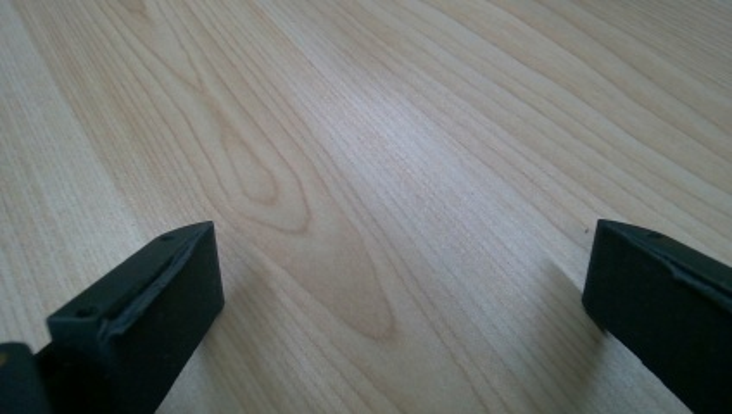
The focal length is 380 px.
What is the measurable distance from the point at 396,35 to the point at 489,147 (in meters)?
0.05

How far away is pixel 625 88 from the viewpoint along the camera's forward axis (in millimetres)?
122

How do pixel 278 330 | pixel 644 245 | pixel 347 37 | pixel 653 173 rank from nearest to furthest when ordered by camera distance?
pixel 644 245 → pixel 278 330 → pixel 653 173 → pixel 347 37

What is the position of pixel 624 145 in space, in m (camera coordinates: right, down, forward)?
(0.078, -0.018, 0.112)

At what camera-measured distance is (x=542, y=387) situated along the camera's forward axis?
8.2cm

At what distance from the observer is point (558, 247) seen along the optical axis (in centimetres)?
9.7

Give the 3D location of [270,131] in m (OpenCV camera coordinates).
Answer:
(-0.029, -0.022, 0.112)

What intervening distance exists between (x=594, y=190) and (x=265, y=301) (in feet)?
0.31

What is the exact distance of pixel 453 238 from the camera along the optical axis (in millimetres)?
98

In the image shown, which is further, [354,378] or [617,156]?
[617,156]

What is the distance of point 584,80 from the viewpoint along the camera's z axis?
4.86 inches

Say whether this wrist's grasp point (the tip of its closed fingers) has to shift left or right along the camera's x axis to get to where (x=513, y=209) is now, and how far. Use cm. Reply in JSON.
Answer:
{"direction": "right", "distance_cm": 3.1}

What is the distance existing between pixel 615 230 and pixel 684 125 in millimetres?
73

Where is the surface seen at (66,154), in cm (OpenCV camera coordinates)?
(-8.7, -1.5, 10.8)

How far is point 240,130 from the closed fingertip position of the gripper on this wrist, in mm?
55

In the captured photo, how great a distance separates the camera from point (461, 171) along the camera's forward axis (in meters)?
0.11

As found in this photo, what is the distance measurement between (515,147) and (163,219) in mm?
101

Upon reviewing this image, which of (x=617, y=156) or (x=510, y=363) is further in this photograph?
(x=617, y=156)

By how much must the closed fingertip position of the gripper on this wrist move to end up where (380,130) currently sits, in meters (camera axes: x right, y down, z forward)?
(-0.004, -0.030, 0.001)

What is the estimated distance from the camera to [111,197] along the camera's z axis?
0.10m

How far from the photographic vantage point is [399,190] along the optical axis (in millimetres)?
104

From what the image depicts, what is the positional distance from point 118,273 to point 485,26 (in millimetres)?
135

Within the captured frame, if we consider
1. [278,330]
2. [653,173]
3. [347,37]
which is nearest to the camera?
[278,330]

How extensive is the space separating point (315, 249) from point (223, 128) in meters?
0.05

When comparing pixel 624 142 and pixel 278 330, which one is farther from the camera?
pixel 624 142

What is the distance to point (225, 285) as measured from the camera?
0.09 meters

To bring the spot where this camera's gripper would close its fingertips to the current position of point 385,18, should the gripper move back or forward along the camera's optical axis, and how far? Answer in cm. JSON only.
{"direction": "forward", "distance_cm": 2.4}
